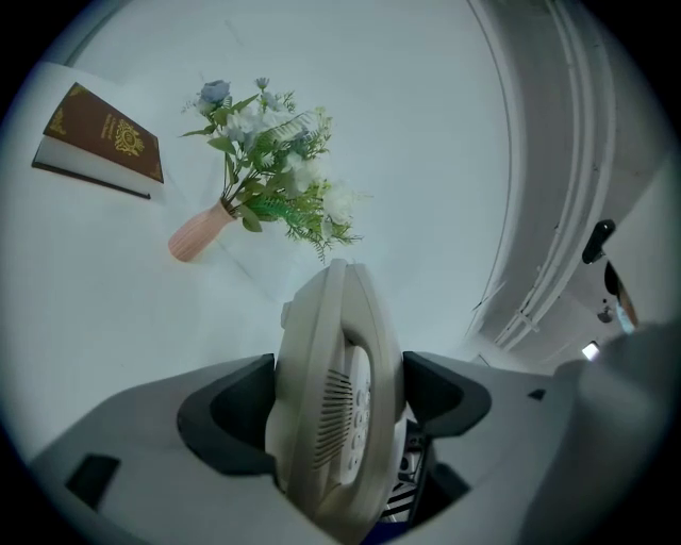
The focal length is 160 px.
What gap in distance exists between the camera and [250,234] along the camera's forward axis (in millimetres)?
396

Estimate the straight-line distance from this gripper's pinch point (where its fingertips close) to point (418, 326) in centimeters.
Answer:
102.6

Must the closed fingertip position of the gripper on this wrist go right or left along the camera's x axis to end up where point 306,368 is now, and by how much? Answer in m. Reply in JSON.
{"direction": "left", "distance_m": 0.027}

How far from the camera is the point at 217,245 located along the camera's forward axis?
0.346 m

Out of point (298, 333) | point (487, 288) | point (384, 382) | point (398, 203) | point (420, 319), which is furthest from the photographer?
point (487, 288)

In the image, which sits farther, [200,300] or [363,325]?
[200,300]

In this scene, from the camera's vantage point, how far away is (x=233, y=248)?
0.399 meters

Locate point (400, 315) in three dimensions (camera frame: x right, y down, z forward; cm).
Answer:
(33.1, 22.5, 81.1)

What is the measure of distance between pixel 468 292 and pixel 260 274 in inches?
49.84

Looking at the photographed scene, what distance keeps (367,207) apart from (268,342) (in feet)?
1.524

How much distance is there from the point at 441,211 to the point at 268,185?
60.3 centimetres

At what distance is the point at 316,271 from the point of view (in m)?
0.521

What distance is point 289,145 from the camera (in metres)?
0.163

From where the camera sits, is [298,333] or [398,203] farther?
[398,203]

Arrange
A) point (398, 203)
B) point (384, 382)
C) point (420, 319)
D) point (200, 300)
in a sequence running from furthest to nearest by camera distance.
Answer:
point (420, 319) > point (398, 203) > point (200, 300) > point (384, 382)

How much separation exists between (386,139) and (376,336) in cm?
49.4

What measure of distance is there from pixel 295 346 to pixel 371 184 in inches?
17.87

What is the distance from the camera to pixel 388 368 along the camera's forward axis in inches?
3.31

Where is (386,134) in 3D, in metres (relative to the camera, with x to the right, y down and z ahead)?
(0.131, -0.378, 0.347)

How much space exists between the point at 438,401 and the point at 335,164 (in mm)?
463

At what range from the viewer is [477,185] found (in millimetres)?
510

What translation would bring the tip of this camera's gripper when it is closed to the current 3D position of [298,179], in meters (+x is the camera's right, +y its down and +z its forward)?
(-0.062, -0.180, 0.085)

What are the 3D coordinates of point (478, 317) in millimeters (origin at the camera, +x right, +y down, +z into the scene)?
(1491, 473, 1367)

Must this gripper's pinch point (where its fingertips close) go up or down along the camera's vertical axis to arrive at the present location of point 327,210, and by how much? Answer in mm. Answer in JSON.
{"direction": "up", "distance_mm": 120}

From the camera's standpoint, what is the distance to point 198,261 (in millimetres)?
264

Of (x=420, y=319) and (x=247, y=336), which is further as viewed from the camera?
(x=420, y=319)

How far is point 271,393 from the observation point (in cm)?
9.4
